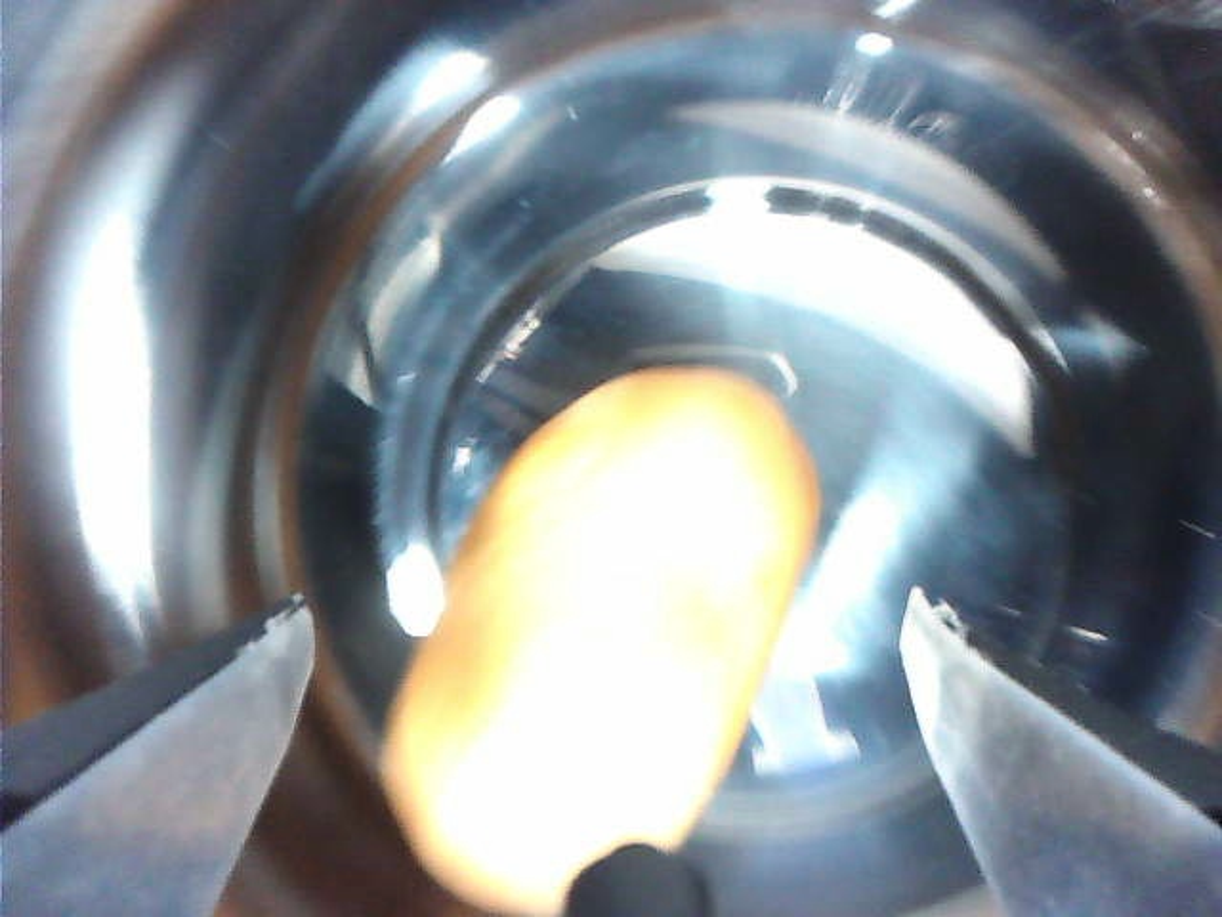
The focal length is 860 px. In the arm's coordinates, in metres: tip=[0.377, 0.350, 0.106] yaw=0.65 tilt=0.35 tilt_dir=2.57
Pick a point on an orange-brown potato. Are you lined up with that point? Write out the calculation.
Orange-brown potato: pixel (611, 612)
Where the gripper would land: (625, 622)
Error right in the image ≈ -0.001 m
Error up in the image ≈ 0.006 m
Image right, in the arm's axes = (cos(yaw), sin(yaw)) = (cos(0.65), sin(0.65)) = (0.796, 0.605)
Image up, in the arm's axes = (-sin(yaw), cos(yaw)) = (-0.605, 0.796)
Move = error right · image right + error up · image up = -0.001 · (0.796, 0.605) + 0.006 · (-0.605, 0.796) = (-0.004, 0.004) m
Target = tip + move = (0.377, 0.350) + (-0.004, 0.004) = (0.373, 0.354) m
Distance to move = √((-0.004)² + 0.004²) = 0.006 m
Lined up (within 0.02 m)? 0.006 < 0.02, so yes
